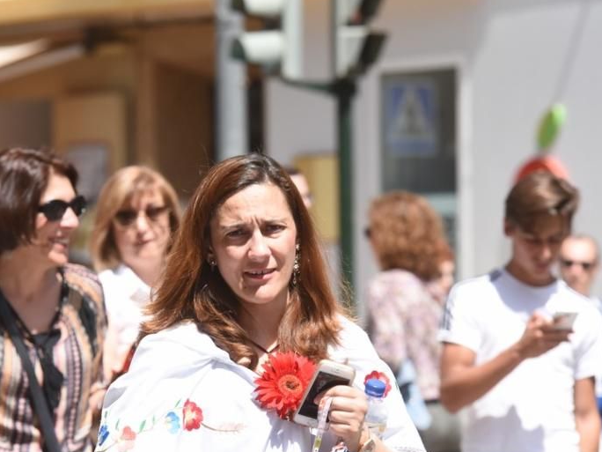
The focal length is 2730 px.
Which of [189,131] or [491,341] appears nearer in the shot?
[491,341]

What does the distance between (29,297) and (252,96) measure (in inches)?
773

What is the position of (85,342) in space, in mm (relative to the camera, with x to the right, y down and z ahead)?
(-698, 377, 8863)

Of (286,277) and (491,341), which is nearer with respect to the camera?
(286,277)

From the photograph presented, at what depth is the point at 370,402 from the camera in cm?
624

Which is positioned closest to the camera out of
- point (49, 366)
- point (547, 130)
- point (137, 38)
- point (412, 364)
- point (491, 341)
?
point (49, 366)

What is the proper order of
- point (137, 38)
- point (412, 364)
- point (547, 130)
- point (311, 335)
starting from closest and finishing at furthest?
point (311, 335), point (412, 364), point (547, 130), point (137, 38)

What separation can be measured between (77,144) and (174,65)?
1.38m

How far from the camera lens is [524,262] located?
10176 mm

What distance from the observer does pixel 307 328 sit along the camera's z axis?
6.56 metres

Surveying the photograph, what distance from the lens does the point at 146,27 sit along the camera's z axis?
92.3 feet

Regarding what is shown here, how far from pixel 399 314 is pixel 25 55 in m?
14.1

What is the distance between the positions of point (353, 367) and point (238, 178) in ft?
1.81

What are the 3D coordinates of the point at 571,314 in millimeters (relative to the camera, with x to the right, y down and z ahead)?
(899, 292, 9097)

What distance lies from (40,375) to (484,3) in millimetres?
14564

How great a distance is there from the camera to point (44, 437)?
8401 millimetres

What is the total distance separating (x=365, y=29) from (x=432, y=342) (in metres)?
2.68

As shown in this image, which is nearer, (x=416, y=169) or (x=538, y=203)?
(x=538, y=203)

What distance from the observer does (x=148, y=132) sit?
28.4 metres

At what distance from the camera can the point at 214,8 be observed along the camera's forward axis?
26172 mm

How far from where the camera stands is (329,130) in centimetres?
2453

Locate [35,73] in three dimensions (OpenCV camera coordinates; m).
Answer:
(-2.89, -1.66, 29.72)

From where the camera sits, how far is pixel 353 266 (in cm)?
1640
